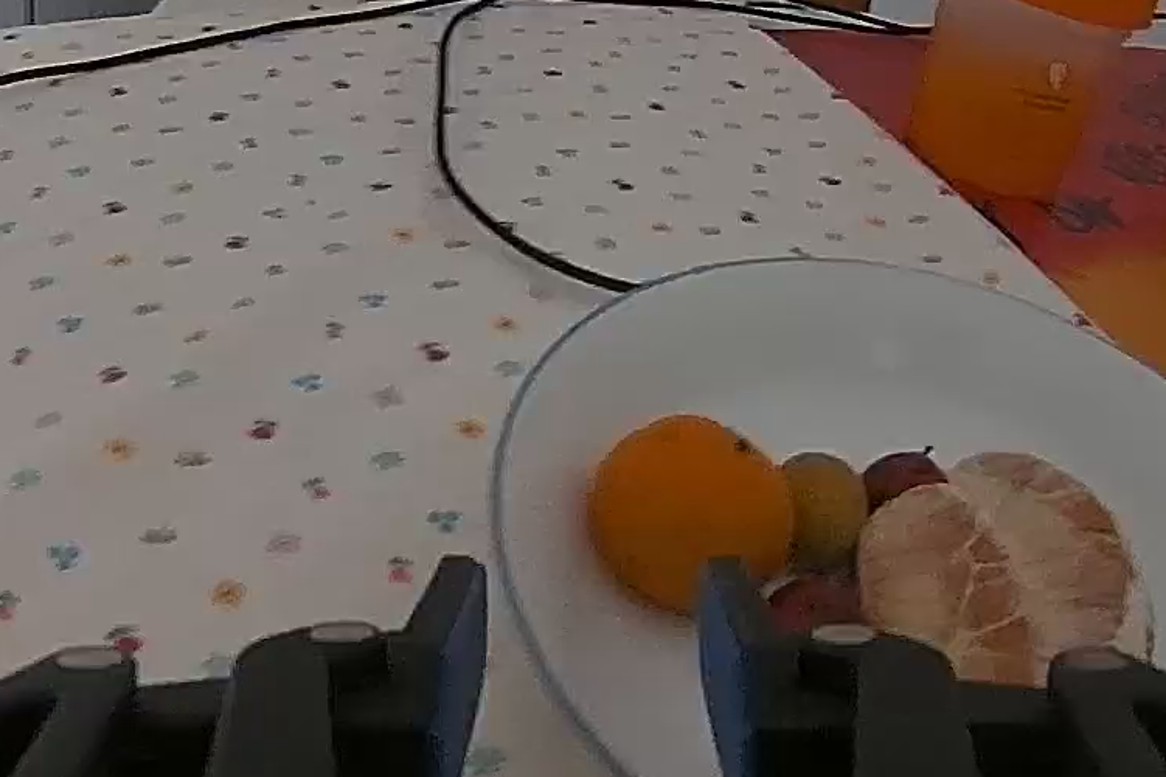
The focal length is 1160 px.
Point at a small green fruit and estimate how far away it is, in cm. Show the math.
Pixel: (823, 501)
Endpoints: (821, 453), (830, 567)
Span in the image = √((830 - 821)² + (567 - 453)²) = 114 px
Real span ≈ 2.6 cm
Depth = focal length × real span / span in the image = 1160 × 2.6 / 114 = 26.5 cm
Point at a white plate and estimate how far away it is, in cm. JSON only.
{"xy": [936, 344], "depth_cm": 31.2}
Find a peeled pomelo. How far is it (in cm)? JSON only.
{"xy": [1006, 561], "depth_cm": 24.2}
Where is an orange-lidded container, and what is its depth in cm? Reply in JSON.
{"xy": [1033, 47], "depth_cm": 43.4}
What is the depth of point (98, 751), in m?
0.077
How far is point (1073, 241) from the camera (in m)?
0.452
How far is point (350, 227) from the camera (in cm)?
35.6
